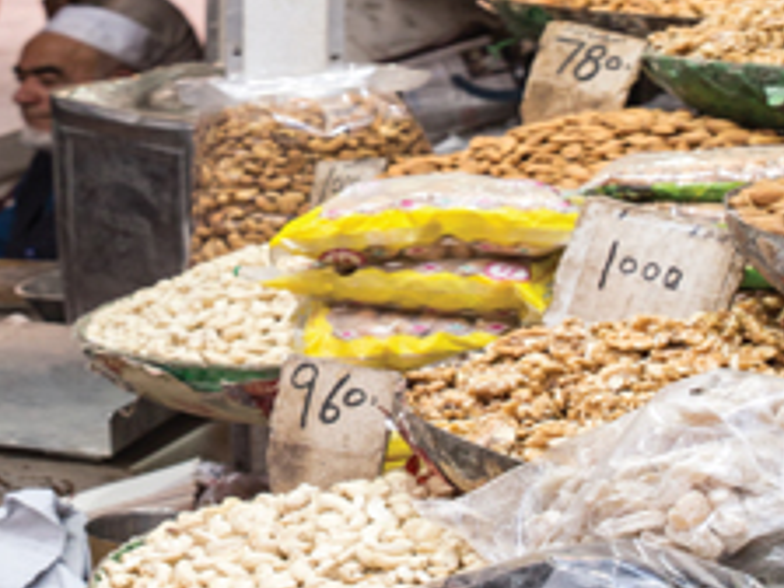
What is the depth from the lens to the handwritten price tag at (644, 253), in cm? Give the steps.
Opposite edges: (556, 273), (744, 265)
True size parallel to the image plane ≈ 17.6 cm
Apparent size = sqrt((744 - 556)^2 + (273 - 265)^2) = 188 px
Focal length ≈ 1980 px
Distance = focal length * true size / apparent size = 1980 * 17.6 / 188 = 185.4 cm
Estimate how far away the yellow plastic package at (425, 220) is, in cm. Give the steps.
Opposite edges: (281, 228), (577, 222)
True size parallel to the image plane ≈ 30.1 cm
Apparent size = sqrt((577 - 281)^2 + (228 - 222)^2) = 296 px
Distance = focal length * true size / apparent size = 1980 * 30.1 / 296 = 201.3 cm
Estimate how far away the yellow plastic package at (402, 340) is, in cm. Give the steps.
Opposite edges: (298, 330), (488, 346)
True size parallel to the image plane ≈ 19.2 cm
Apparent size = sqrt((488 - 298)^2 + (346 - 330)^2) = 191 px
Distance = focal length * true size / apparent size = 1980 * 19.2 / 191 = 199.0 cm
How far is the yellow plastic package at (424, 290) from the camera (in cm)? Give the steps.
Opposite edges: (265, 284), (550, 284)
True size parallel to the image plane ≈ 29.0 cm
Apparent size = 550 - 265 = 285 px
Distance = focal length * true size / apparent size = 1980 * 29.0 / 285 = 201.5 cm
